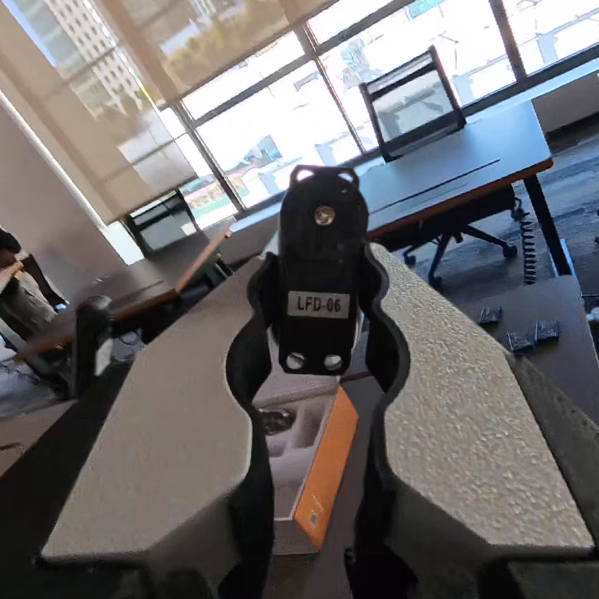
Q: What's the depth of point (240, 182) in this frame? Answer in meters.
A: 4.521 meters.
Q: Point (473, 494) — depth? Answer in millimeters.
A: 69 millimeters.
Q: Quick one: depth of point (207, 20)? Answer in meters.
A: 3.788 meters.
